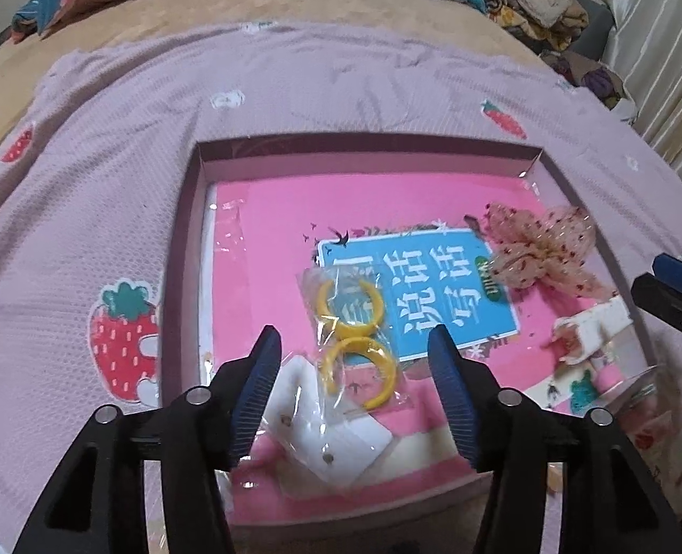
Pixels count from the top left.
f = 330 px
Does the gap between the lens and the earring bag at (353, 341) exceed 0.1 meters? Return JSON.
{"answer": true}
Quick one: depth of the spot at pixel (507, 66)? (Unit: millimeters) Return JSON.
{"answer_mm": 444}
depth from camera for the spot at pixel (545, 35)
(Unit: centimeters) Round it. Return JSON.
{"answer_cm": 106}
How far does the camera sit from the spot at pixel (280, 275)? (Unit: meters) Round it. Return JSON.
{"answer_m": 0.19}
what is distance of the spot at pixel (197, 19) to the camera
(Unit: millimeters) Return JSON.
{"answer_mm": 429}
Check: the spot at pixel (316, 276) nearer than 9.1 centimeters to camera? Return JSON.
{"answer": false}
